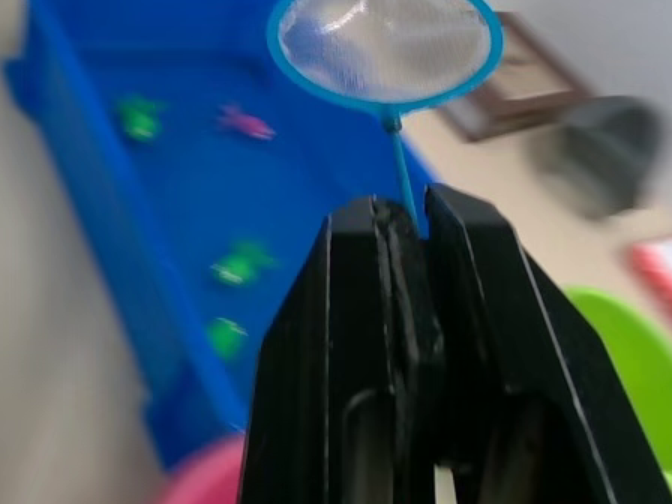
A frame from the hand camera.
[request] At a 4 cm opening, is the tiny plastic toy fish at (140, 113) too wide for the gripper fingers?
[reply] no
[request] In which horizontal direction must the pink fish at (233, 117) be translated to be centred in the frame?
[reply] right
